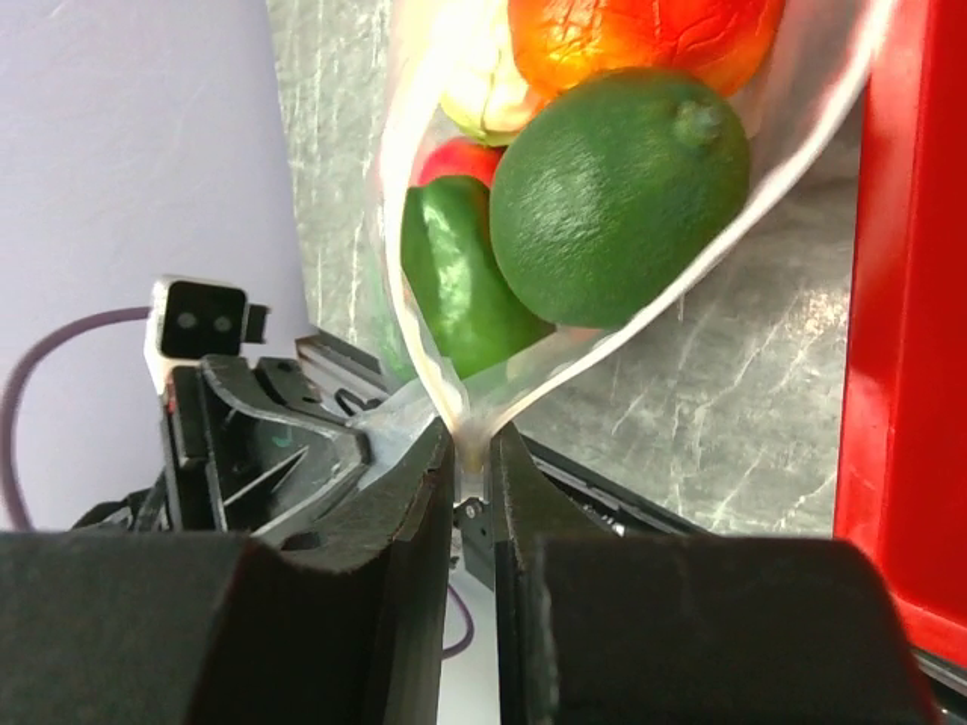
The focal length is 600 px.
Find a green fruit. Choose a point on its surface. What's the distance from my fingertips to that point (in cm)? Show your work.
Where the fingertips would meet: pixel (474, 433), depth ≈ 14.9 cm
Green fruit: pixel (626, 177), depth ≈ 14.3 cm
Ahead = object depth − fingertip depth = 14.3 − 14.9 = -0.6 cm
Right of the fingertips ≈ 3.7 cm
Down from the fingertips ≈ -6.3 cm
Total distance = √(ahead² + right² + down²) = √((-0.6)² + 3.7² + (-6.3)²) = 7.3 cm
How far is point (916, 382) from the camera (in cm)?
14.8
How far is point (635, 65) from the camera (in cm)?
15.3
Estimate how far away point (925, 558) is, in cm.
16.3
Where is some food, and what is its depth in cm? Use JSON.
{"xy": [565, 38], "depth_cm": 15.6}
